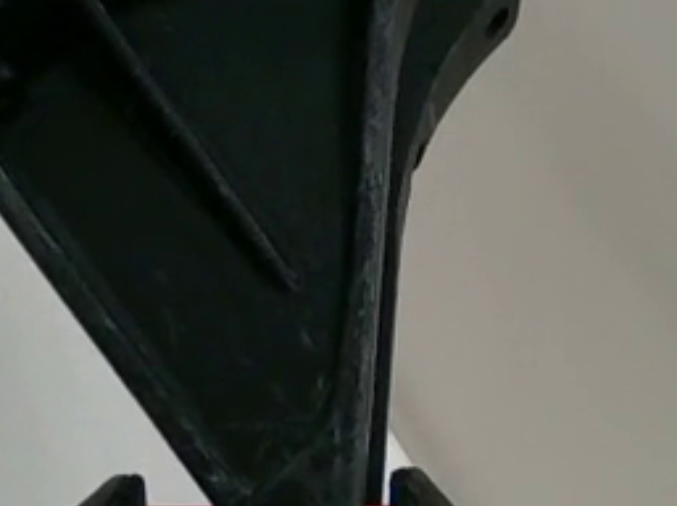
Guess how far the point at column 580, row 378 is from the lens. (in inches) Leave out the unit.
27.9

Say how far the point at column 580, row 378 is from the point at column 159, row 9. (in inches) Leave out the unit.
24.0

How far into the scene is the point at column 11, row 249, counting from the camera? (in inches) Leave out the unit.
24.8

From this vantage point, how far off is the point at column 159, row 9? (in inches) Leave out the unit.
5.6

